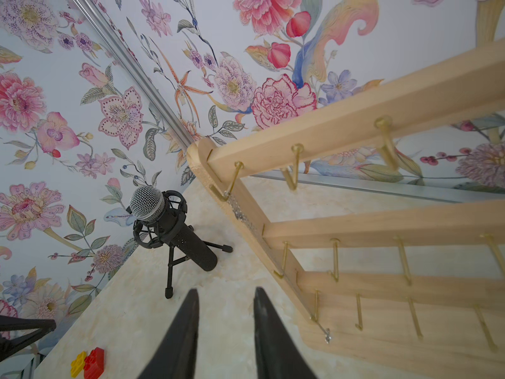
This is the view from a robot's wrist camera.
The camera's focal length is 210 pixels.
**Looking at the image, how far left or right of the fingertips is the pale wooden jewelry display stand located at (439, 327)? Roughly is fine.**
Right 22 cm.

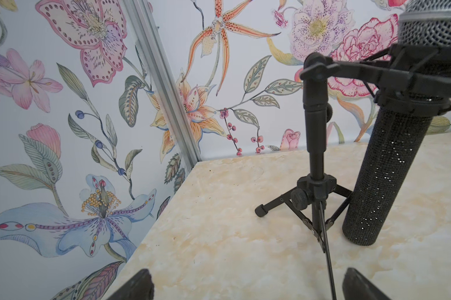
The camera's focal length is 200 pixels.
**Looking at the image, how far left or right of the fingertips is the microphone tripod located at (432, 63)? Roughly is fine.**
Right 12 cm.

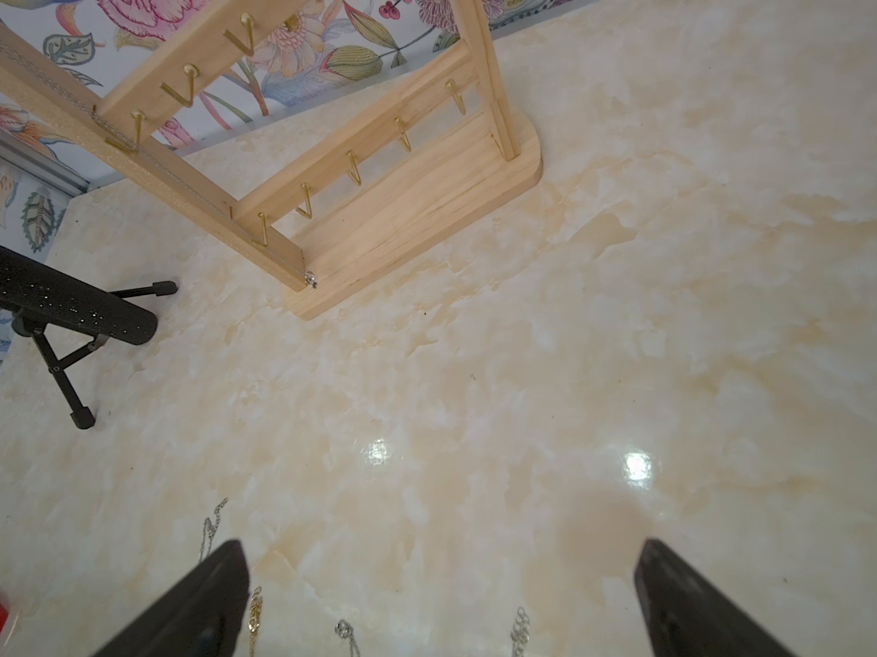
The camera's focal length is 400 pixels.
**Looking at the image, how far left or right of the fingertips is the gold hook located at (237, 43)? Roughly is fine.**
Left 11 cm.

